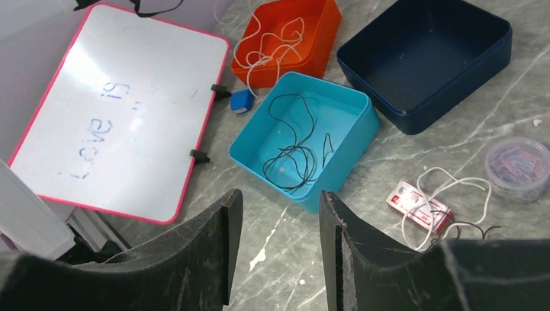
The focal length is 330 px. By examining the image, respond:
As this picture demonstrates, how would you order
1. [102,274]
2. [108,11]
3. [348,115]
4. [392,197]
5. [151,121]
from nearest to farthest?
[102,274] → [392,197] → [348,115] → [151,121] → [108,11]

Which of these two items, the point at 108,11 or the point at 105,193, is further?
the point at 108,11

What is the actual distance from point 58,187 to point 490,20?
0.72 metres

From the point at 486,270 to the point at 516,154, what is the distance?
39.6cm

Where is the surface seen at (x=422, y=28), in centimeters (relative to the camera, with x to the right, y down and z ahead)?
(24.7, -21.3, 53.9)

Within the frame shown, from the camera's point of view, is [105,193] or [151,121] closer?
[105,193]

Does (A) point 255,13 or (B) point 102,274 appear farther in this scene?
(A) point 255,13

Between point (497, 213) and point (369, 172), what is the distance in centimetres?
16.6

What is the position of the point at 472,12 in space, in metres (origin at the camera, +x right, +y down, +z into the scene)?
(0.279, -0.202, 0.448)

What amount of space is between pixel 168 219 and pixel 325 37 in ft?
1.43

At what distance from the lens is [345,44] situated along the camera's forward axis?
531mm

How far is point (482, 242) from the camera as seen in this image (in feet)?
0.11

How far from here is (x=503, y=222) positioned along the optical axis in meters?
0.36

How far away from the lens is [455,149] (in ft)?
1.38

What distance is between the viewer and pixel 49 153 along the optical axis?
1.986ft

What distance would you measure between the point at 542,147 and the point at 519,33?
8.68 inches

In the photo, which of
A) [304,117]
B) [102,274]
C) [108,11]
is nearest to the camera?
[102,274]

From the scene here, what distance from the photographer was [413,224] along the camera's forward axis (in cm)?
40.5

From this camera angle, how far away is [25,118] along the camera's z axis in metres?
0.69

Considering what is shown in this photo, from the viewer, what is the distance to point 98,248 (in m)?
0.70

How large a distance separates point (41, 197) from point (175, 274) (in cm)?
64.2

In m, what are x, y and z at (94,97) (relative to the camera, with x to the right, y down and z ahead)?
(-0.345, -0.112, 0.649)

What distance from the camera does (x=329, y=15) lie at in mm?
613
